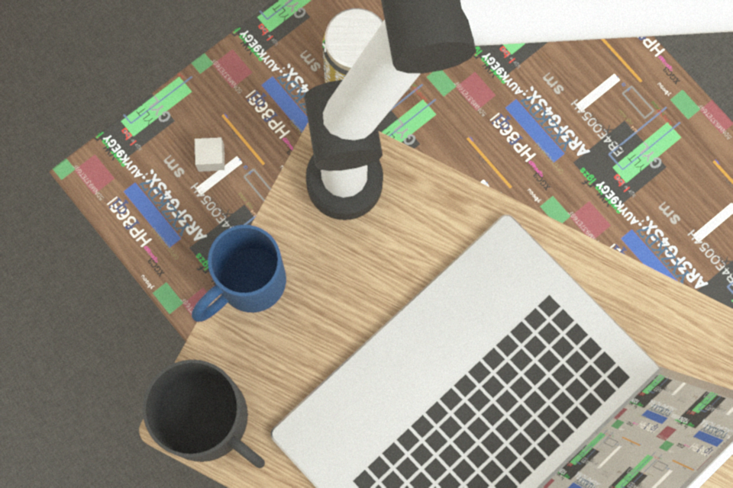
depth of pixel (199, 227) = 1.32 m
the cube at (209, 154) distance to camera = 1.31 m
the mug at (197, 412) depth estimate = 1.28 m
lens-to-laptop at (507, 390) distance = 1.28 m
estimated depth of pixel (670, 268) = 1.32 m
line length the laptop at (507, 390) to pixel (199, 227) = 0.34 m
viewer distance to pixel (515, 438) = 1.27 m
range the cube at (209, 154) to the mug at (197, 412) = 0.25 m
